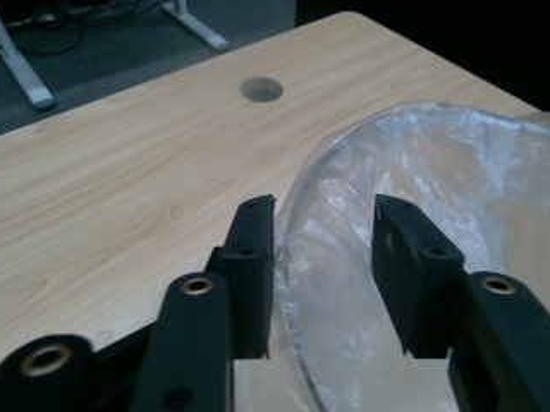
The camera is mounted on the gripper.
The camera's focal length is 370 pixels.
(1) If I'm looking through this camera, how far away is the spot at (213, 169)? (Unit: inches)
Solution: 13.7
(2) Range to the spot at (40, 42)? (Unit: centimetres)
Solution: 164.7
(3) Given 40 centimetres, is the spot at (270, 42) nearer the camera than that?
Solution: no
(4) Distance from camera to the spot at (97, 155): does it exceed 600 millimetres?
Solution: no
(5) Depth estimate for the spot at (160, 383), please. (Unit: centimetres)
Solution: 5.0
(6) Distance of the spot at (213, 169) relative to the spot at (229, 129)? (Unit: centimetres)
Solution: 5.8
